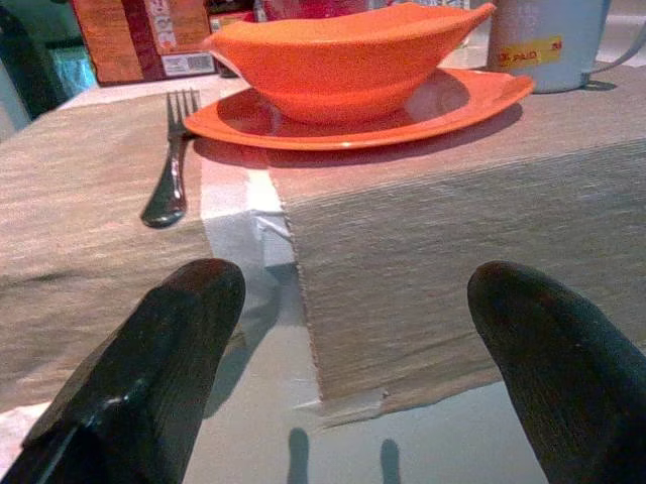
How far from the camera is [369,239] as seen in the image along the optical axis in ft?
0.67

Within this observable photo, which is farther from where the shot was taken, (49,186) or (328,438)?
(328,438)

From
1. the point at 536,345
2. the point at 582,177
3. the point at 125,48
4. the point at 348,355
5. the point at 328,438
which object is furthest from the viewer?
the point at 125,48

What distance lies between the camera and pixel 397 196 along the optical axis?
19.7cm

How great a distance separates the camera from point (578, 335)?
6.6cm

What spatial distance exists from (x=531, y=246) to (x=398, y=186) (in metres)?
0.10

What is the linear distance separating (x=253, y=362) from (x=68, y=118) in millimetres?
308

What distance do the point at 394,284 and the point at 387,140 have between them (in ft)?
0.26

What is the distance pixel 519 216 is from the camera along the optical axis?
21.9cm

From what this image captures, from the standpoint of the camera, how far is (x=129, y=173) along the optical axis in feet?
0.78

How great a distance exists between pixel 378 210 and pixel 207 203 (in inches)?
3.21

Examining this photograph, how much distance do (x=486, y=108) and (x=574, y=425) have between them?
0.677 feet

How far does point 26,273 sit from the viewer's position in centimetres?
16.6

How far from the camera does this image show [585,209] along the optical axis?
22.9 centimetres

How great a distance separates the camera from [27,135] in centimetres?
33.8

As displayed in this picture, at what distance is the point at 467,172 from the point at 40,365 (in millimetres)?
221

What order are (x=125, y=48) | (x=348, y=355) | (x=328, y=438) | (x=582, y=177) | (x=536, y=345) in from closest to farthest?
(x=536, y=345), (x=582, y=177), (x=348, y=355), (x=328, y=438), (x=125, y=48)

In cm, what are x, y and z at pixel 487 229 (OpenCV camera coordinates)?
(8.6, -0.7, 21.9)

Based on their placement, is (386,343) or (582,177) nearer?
(582,177)

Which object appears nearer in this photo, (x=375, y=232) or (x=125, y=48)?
(x=375, y=232)

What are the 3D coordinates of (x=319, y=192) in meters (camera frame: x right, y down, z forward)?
(-0.003, -0.023, 0.193)

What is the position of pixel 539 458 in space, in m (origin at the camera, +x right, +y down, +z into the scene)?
(0.040, 0.040, 0.075)

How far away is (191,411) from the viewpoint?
73 millimetres
